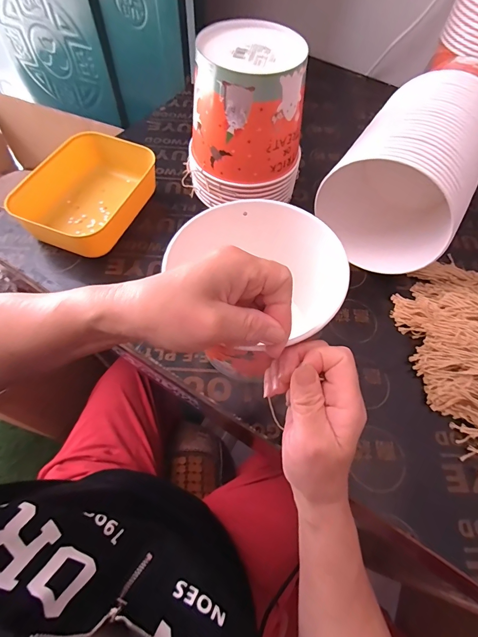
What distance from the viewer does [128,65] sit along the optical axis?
0.739 metres

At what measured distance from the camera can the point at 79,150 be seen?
48.8 centimetres

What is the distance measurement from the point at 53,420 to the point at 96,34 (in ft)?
2.976

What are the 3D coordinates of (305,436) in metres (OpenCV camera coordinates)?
(0.047, 0.082, 0.233)

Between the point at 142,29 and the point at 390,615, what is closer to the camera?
the point at 142,29

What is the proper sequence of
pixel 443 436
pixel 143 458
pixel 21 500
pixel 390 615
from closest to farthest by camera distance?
1. pixel 21 500
2. pixel 443 436
3. pixel 143 458
4. pixel 390 615

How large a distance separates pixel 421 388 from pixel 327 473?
0.223 metres

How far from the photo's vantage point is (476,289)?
43.2 centimetres

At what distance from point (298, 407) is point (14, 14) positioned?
1.042 meters

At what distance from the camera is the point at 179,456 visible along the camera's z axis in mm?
675

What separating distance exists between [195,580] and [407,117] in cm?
51.5

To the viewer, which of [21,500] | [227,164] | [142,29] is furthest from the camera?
[142,29]

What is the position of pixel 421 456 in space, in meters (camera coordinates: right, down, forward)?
(0.194, 0.146, 0.356)

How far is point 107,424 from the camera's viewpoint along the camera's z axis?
0.590 m

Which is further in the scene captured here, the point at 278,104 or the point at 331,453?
the point at 278,104

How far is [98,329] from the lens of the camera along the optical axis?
22.6 centimetres

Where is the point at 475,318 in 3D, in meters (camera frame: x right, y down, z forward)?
(0.278, 0.000, 0.390)

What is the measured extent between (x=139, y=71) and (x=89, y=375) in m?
0.762

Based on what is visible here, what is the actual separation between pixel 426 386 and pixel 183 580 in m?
0.316

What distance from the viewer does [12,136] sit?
99.6 centimetres

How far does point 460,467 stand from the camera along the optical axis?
1.161ft

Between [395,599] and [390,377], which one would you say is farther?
[395,599]

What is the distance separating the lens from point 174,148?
1.938 ft
